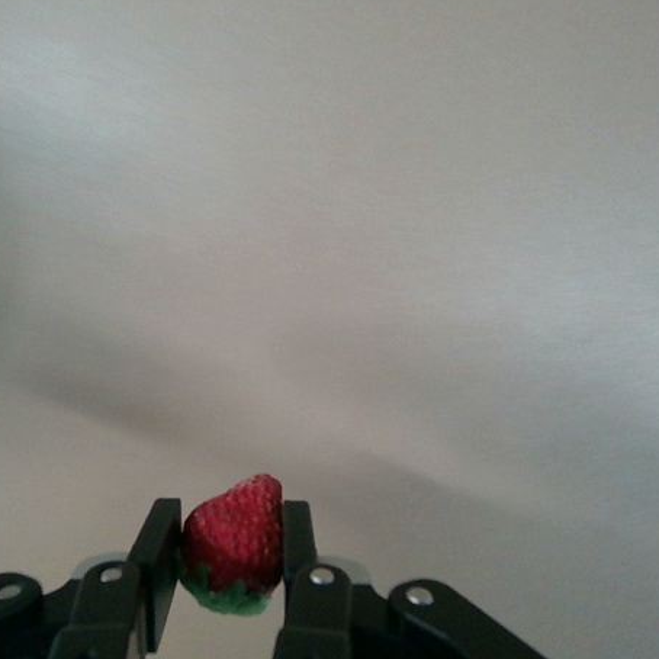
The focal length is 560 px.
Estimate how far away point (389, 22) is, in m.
0.225
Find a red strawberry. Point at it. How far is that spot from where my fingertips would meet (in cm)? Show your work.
Where the fingertips would meet: at (230, 554), depth ≈ 16.4 cm
Red strawberry: at (232, 539), depth ≈ 14.0 cm
Forward = object depth - fingertip depth = 14.0 - 16.4 = -2.4 cm
Right of the fingertips ≈ 0.2 cm
Down from the fingertips ≈ -1.3 cm
Distance = √(forward² + right² + down²) = √((-2.4)² + 0.2² + (-1.3)²) = 2.7 cm
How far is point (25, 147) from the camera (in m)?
0.244
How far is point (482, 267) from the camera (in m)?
0.238
